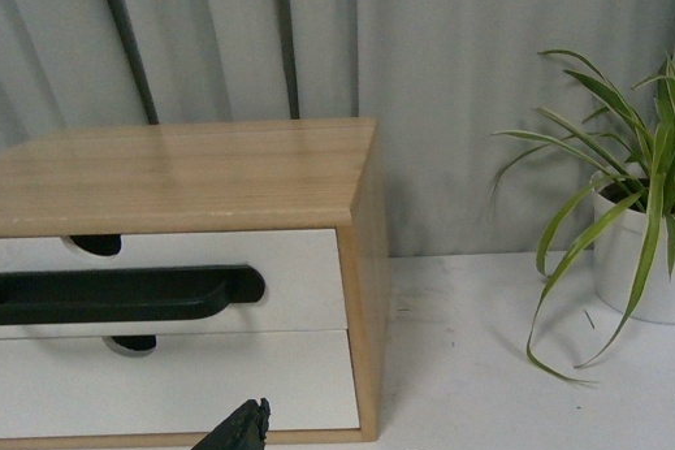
Compute the distance along the gripper's forward axis from the finger tips to the black handle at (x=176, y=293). Tell me briefly.
0.211 meters in the pointing direction.

What's the sideways correction so the jaws line up with the black handle? Reply in plain English.
0.162 meters to the left to line up with the black handle.

Could you tell me how far to the left or right the drawer at (x=180, y=389) is from the fingers? Tell me briefly.
Estimate: 0.192 meters to the left.

What forward advance puts the fingertips level with the drawer at (x=180, y=389)? Tell me briefly.
About 0.234 meters, forward only.

